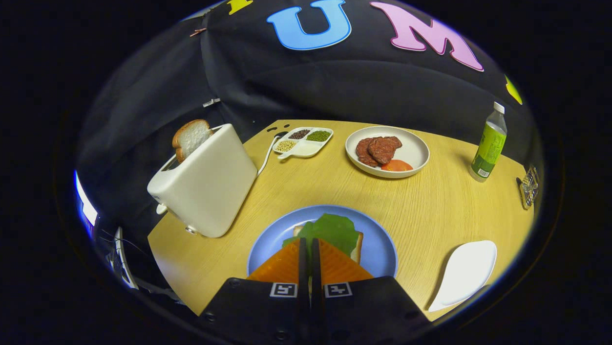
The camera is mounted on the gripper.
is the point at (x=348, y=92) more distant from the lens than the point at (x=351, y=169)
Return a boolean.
true
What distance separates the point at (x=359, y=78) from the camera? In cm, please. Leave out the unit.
42.0
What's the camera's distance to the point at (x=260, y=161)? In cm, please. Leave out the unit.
45.0
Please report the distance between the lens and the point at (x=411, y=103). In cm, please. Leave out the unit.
38.7
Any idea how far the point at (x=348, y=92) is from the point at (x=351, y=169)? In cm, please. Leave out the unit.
34.7
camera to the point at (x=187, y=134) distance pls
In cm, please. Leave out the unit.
20.9
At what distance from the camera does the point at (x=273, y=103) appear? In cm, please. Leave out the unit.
68.2
